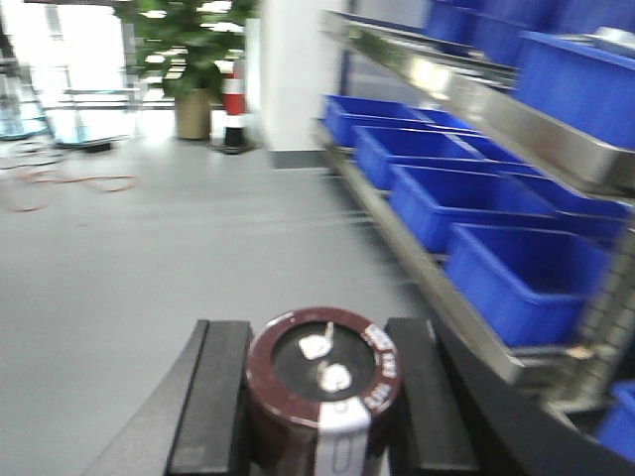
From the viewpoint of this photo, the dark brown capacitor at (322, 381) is 3.4 inches away.
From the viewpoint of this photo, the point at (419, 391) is 3.6 inches away.
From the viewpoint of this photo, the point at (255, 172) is 119.6 inches away.
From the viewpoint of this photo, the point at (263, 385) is 3.6 inches away.
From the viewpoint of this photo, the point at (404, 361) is 4.2 inches away.
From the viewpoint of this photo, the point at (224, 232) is 90.4 inches away.
